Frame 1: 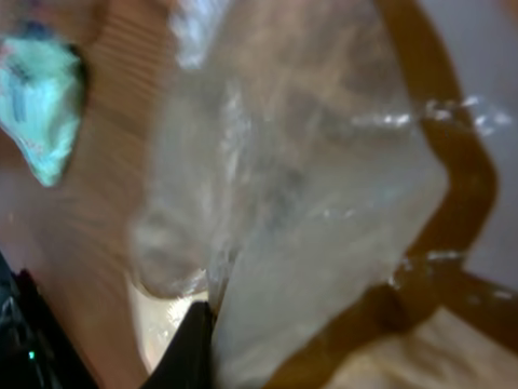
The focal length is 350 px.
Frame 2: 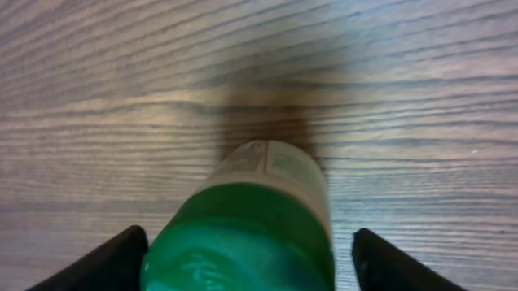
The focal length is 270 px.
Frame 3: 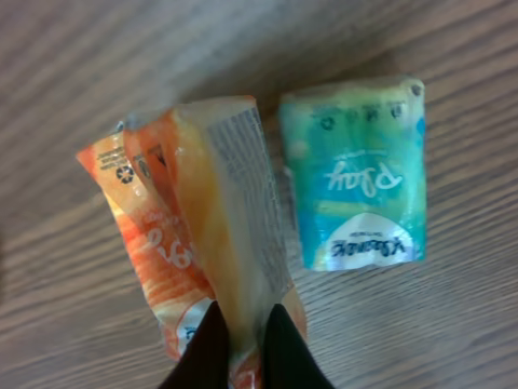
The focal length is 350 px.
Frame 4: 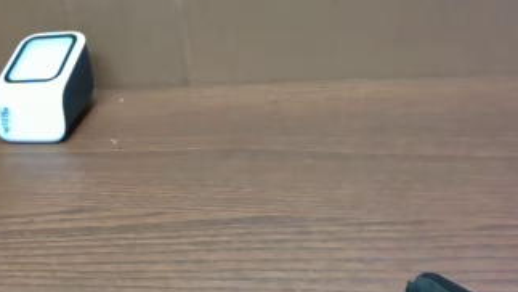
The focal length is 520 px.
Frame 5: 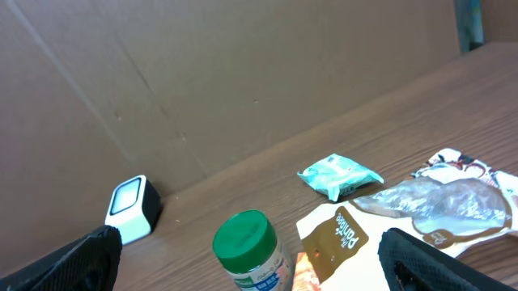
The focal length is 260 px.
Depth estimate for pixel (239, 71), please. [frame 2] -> ~14.7 centimeters
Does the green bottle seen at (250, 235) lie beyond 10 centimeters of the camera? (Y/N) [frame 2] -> N
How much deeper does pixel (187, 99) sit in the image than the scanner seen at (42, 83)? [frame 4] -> ~8.9 centimeters
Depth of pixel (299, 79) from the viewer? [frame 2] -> ~14.2 centimeters
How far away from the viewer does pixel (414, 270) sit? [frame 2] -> ~6.3 centimeters
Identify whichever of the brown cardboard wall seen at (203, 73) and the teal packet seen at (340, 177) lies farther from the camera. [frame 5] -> The brown cardboard wall
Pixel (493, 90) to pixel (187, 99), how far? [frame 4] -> ~32.0 centimeters
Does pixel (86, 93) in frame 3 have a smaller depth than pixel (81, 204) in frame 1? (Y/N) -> Y
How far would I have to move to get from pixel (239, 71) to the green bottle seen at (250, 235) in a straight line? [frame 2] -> ~10.1 centimeters
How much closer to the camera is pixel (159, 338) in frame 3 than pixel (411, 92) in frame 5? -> 34.4 centimeters
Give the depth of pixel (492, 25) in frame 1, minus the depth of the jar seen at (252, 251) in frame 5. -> -17.0 centimeters
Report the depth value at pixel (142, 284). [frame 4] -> ~35.6 centimeters
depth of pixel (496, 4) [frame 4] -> ~56.8 centimeters
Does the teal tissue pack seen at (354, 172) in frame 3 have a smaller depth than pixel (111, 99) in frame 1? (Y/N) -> Y
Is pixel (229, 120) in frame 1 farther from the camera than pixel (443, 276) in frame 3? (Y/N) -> N
